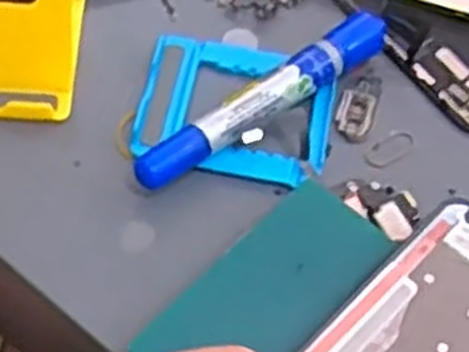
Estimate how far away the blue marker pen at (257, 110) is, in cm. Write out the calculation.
Opposite edges: (139, 183), (384, 21)
Physical span parallel to the image plane ≈ 12.7 cm
Apparent span = √((384 - 139)² + (183 - 21)²) = 294 px
Focal length ≈ 920 px
Depth = focal length × physical span / apparent span = 920 × 12.7 / 294 = 39.7 cm
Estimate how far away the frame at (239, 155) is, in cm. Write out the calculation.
Opposite edges: (140, 92), (330, 130)
Physical span parallel to the image plane ≈ 8.6 cm
Apparent span = √((330 - 140)² + (130 - 92)²) = 194 px
Depth = focal length × physical span / apparent span = 920 × 8.6 / 194 = 40.8 cm
